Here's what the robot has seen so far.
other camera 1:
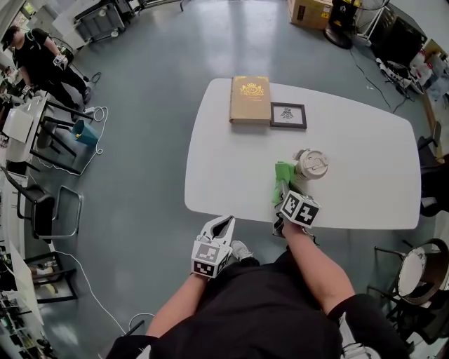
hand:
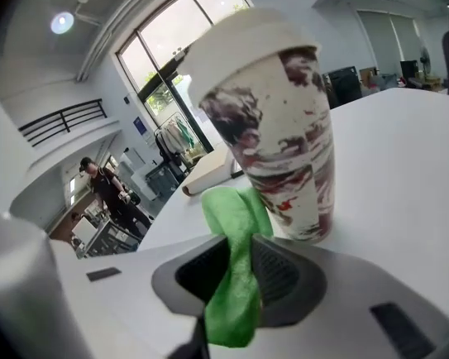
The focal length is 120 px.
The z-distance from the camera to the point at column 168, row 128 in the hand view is 2.73 m.
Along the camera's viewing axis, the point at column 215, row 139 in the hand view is 3.24 m out.
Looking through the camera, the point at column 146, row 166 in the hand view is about 3.67 m away.
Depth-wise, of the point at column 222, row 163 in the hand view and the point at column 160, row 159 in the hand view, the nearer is the point at column 222, row 163 in the hand view.
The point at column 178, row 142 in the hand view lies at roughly 2.84 m from the camera.
